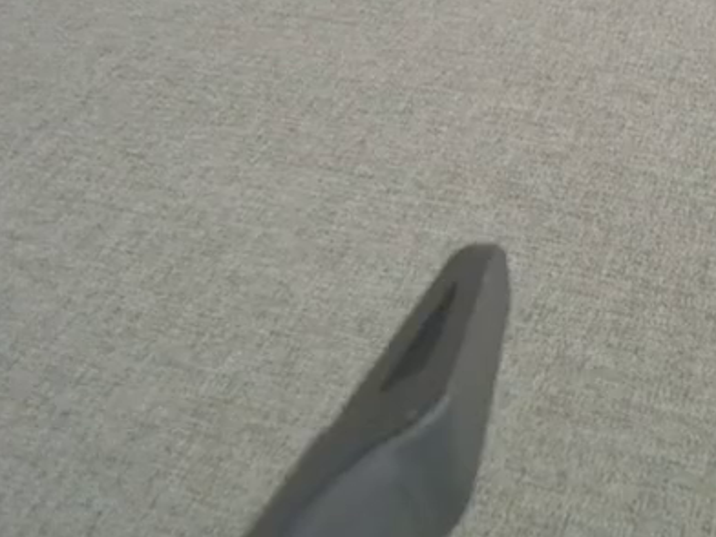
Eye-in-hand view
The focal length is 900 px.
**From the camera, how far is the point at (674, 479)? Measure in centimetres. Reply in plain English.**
Seen from the camera, the point at (674, 479) lies at a depth of 16.0 centimetres.

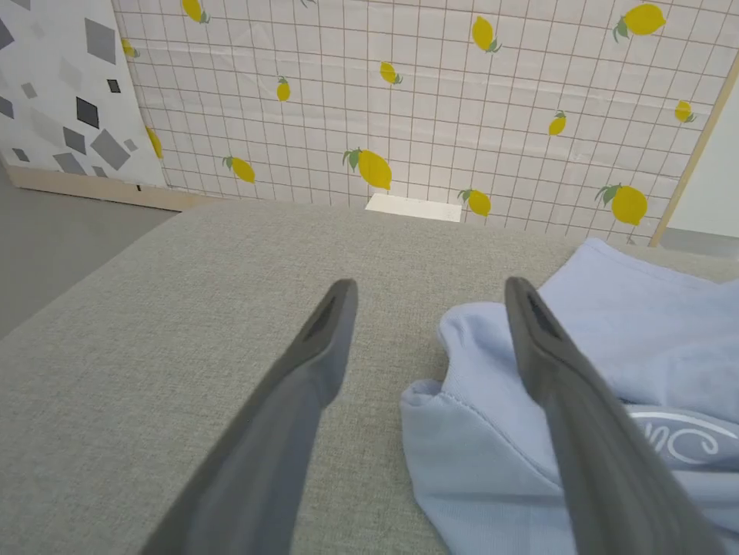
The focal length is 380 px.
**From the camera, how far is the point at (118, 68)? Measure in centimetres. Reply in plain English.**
Seen from the camera, the point at (118, 68) lies at a depth of 88.0 centimetres.

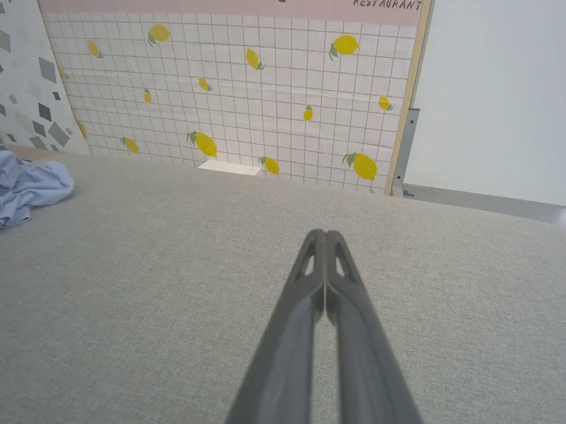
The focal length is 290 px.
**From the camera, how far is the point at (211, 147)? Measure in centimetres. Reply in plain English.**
Seen from the camera, the point at (211, 147) lies at a depth of 111.3 centimetres.

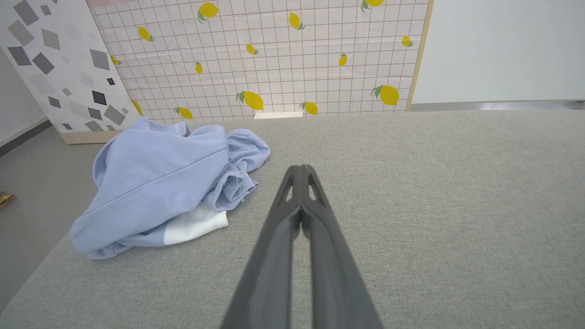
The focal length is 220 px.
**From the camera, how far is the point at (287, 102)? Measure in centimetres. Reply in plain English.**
Seen from the camera, the point at (287, 102) lies at a depth of 99.0 centimetres.

